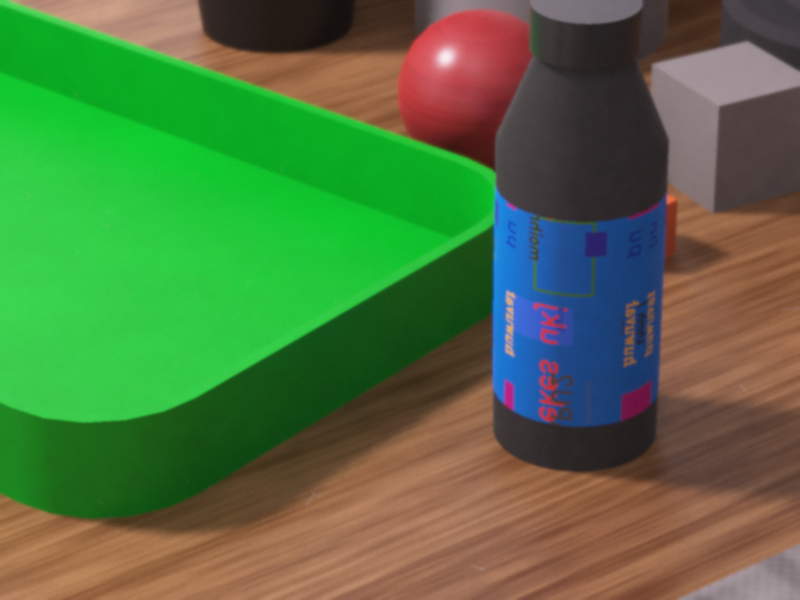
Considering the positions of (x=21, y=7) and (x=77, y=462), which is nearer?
(x=77, y=462)

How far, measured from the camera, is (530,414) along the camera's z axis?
757 millimetres

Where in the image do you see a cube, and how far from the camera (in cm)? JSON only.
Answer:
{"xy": [730, 125], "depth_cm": 88.9}

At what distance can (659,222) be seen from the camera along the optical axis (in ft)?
2.417

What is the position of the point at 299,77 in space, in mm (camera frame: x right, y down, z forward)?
(-37, -83, 1003)

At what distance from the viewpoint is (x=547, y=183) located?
2.362 feet

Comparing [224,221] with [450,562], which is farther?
[224,221]

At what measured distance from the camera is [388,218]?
89.3 centimetres

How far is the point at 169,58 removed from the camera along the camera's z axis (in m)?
0.941

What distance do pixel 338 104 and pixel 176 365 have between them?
200 mm

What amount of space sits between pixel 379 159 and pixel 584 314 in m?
0.170

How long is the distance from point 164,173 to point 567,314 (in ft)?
0.759

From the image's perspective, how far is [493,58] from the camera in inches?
35.16

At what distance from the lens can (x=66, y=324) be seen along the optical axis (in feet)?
2.729

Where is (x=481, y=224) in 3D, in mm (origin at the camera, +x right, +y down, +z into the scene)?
(25, -23, 828)

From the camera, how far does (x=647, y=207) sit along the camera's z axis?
0.729m

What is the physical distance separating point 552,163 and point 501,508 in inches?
3.87

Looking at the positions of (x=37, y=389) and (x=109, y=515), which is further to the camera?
(x=37, y=389)
